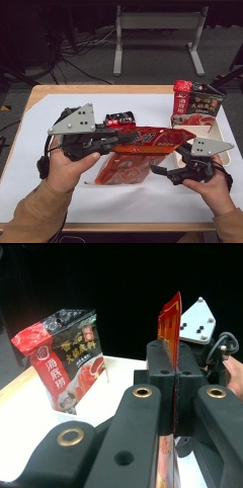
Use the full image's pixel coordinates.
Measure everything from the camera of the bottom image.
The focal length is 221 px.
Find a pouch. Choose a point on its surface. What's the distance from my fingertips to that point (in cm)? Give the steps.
Where the fingertips would meet: at (161, 357), depth ≈ 10.8 cm
Pouch: at (63, 358), depth ≈ 39.2 cm
Forward = object depth - fingertip depth = 39.2 - 10.8 = 28.4 cm
Right of the fingertips ≈ -16.3 cm
Down from the fingertips ≈ -0.9 cm
Distance = √(forward² + right² + down²) = √(28.4² + (-16.3)² + (-0.9)²) = 32.8 cm
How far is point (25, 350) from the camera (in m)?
0.32
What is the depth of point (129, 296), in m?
0.92
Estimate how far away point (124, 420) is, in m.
0.06
